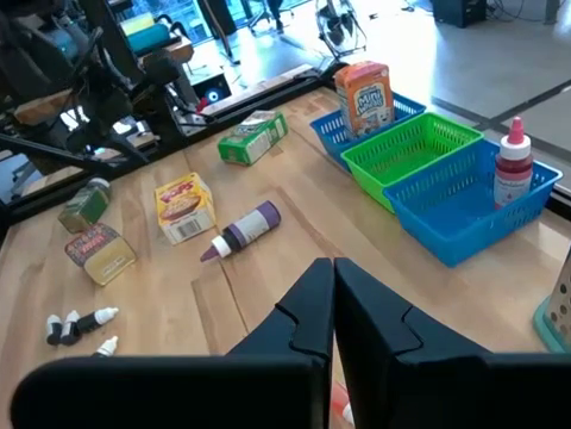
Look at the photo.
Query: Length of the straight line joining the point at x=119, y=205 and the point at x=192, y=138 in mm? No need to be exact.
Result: 211
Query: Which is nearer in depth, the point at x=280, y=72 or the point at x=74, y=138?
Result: point at x=74, y=138
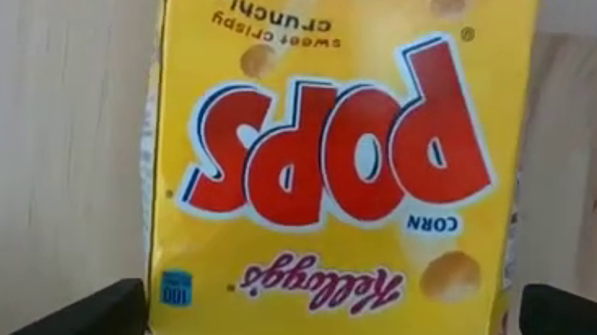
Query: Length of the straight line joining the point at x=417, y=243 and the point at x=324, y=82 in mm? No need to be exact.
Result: 36
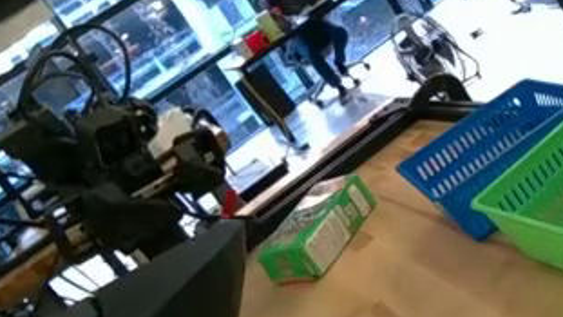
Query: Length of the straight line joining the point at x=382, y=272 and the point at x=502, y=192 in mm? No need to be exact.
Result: 150
